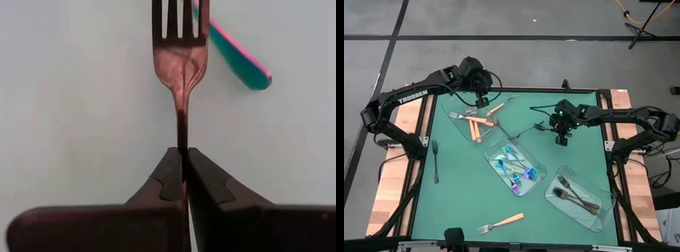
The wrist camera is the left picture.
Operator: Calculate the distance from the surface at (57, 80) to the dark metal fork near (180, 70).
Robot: about 8.7 centimetres
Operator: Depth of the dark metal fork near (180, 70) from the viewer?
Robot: about 10.6 centimetres
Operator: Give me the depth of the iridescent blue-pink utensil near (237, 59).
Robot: about 14.5 centimetres
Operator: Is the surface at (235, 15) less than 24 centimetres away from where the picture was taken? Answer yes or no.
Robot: yes
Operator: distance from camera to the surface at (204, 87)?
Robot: about 15.0 centimetres
